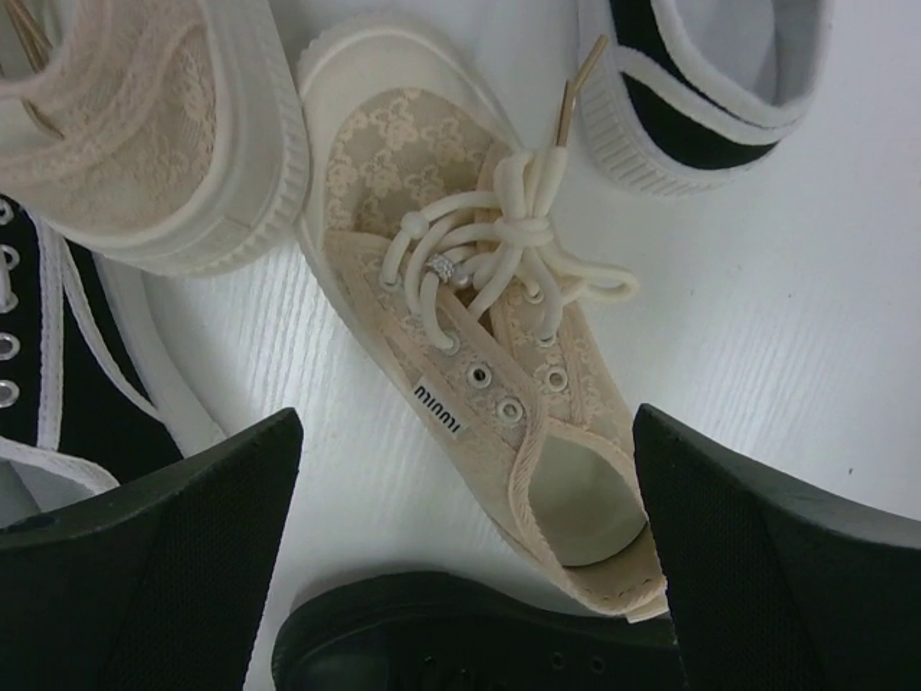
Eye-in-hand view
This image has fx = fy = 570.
1. Relative to the TCP, is the beige shoe at (433,251) off to the right?
[A] Yes
[B] No
[B] No
2. My fingers vs the black-trimmed shoe at (101,411): how far apart, left to right?
[A] left 12.5cm
[B] right 12.5cm
[A] left 12.5cm
3. Ignoring left-right and up-down, how far ahead of the fingers along the gripper's axis is the beige shoe at (433,251)?
[A] 7.1cm
[B] 3.7cm
[C] 2.0cm
[A] 7.1cm
4. Is the white sneaker at (154,143) to your left, gripper-wise?
[A] No
[B] Yes
[B] Yes
5. Which way should I jog the tool to line it up with the black shoe at (407,632), left or right?
[A] left
[B] right
[A] left
6. Along the viewing direction, how far away is the white sneaker at (154,143)?
[A] 13.6cm
[B] 8.2cm
[C] 22.6cm
[D] 4.9cm
[A] 13.6cm
